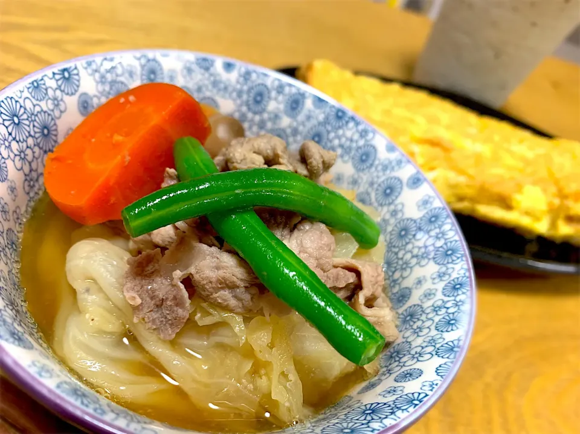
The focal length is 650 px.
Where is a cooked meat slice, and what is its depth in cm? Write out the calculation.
Location: (275, 156)
Endpoints: (220, 152), (335, 161)
Span in pixels = √((335 - 220)² + (161 - 152)²) = 115 px
Actual span ≈ 3.1 cm
Depth = focal length × actual span / span in pixels = 650 × 3.1 / 115 = 17.5 cm
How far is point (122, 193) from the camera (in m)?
0.166
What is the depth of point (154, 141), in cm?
17.0
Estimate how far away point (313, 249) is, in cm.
16.2
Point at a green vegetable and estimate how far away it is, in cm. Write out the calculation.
Location: (248, 197)
Endpoints: (125, 208), (375, 222)
Span in pixels = √((375 - 125)² + (222 - 208)²) = 250 px
Actual span ≈ 5.8 cm
Depth = focal length × actual span / span in pixels = 650 × 5.8 / 250 = 15.1 cm
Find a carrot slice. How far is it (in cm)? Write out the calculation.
Location: (121, 152)
Endpoints: (56, 205), (190, 96)
Span in pixels = √((190 - 56)² + (205 - 96)²) = 173 px
Actual span ≈ 4.5 cm
Depth = focal length × actual span / span in pixels = 650 × 4.5 / 173 = 16.9 cm
